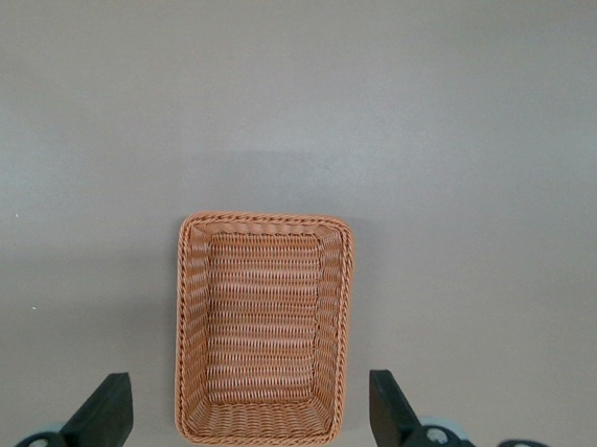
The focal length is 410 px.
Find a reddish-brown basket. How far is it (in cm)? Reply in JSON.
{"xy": [265, 279], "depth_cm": 62.5}
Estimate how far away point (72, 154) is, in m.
0.599
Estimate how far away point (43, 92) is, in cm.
58.9
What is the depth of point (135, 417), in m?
0.631
